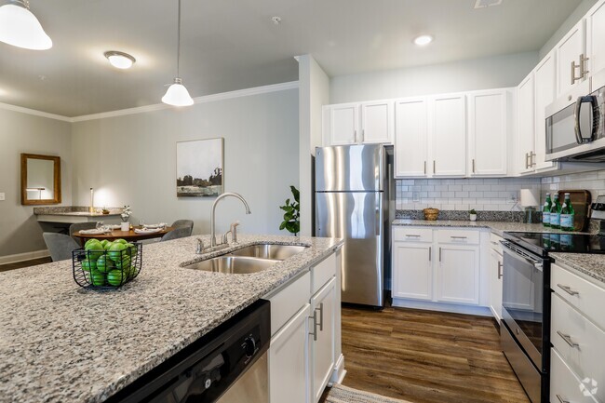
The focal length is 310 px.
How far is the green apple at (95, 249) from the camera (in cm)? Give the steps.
Opposite edges: (94, 238), (94, 259)
Actual size: about 6.7 cm
Apparent size = 259 - 238 = 21 px
Depth = focal length * actual size / apparent size = 310 * 6.7 / 21 = 98.9 cm
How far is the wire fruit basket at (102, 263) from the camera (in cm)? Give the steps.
Opposite edges: (72, 262), (142, 262)
Actual size: about 22.4 cm
Apparent size = 142 - 72 = 70 px
Depth = focal length * actual size / apparent size = 310 * 22.4 / 70 = 99.2 cm
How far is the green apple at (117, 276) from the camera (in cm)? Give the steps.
Opposite edges: (106, 276), (127, 276)
Actual size: about 6.9 cm
Apparent size = 127 - 106 = 21 px
Depth = focal length * actual size / apparent size = 310 * 6.9 / 21 = 101.9 cm
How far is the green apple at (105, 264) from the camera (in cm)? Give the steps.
Opposite edges: (105, 254), (105, 272)
Actual size: about 5.7 cm
Apparent size = 272 - 254 = 18 px
Depth = focal length * actual size / apparent size = 310 * 5.7 / 18 = 98.2 cm
